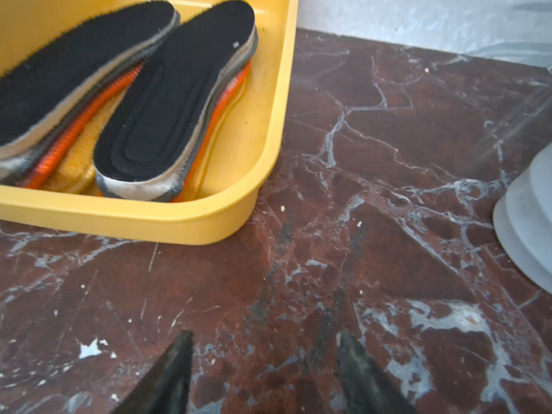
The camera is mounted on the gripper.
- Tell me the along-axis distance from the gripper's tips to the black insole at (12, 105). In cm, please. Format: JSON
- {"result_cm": 12.0}
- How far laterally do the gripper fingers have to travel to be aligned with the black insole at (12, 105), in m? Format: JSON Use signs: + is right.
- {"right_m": -0.185}
